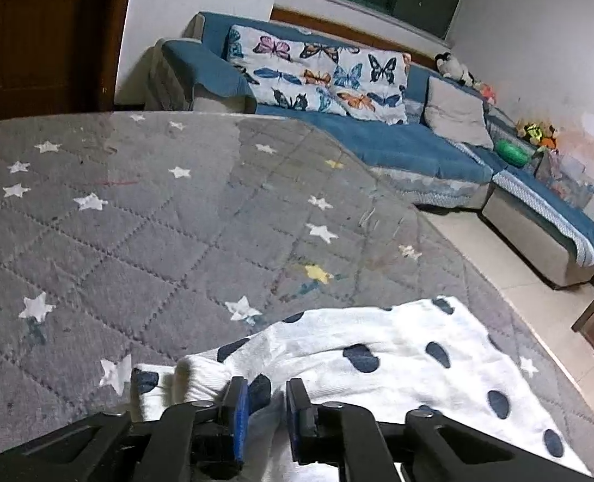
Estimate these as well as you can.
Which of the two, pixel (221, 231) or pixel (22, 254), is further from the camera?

Pixel (221, 231)

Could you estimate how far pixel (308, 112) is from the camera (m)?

1.882 metres

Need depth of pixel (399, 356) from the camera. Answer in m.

0.210 metres

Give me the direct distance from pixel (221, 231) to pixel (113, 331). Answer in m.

0.132 metres

